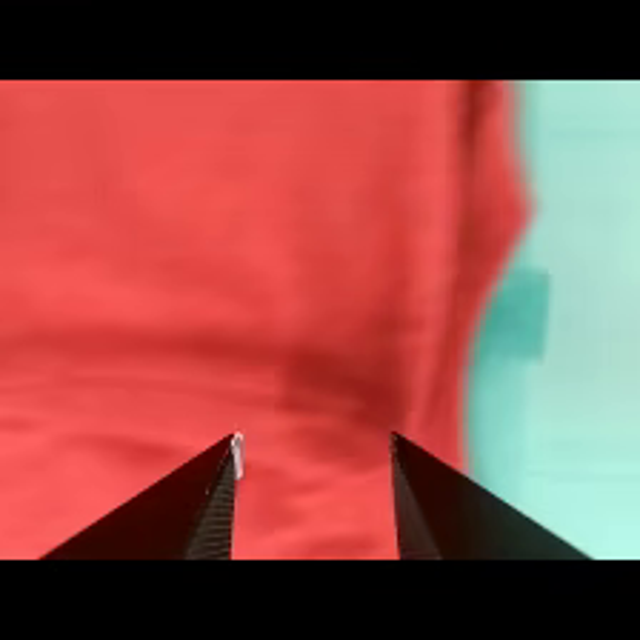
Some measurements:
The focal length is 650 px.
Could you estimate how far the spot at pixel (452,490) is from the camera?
About 12.8 centimeters
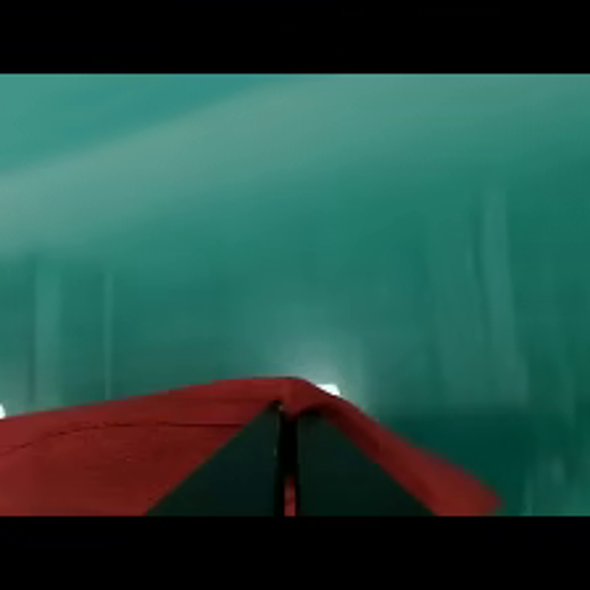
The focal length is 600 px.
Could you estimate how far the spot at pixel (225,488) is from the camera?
About 11.3 centimeters
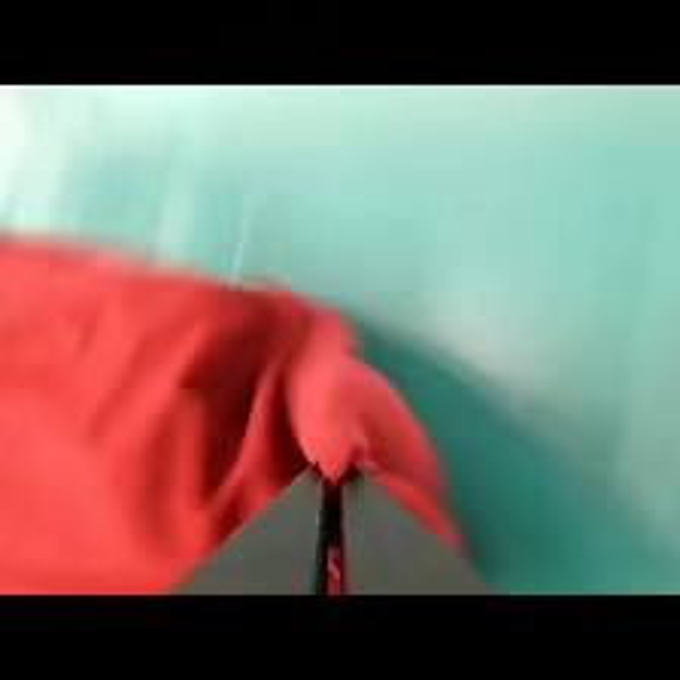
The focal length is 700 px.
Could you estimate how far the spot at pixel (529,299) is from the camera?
About 40.6 centimeters
